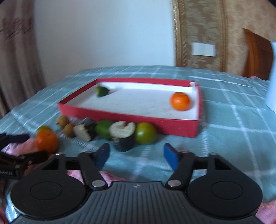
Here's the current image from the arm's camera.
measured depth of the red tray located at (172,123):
0.19 m.
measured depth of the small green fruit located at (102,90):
0.35 m.
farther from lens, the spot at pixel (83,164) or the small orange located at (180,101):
The small orange located at (180,101).
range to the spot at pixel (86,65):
0.95 m.
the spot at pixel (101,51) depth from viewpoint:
0.89 m.
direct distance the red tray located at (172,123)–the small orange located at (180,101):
0.08 m.
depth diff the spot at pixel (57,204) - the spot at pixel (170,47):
-0.79 m.
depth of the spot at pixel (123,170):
0.16 m.
